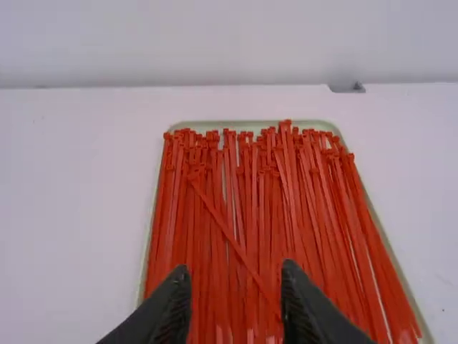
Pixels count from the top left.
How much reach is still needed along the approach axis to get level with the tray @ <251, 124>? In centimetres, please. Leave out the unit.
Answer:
36.0
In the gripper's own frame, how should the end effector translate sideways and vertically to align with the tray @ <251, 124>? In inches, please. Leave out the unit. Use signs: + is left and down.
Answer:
-1.0, 2.0
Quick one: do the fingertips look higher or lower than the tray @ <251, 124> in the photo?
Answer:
lower
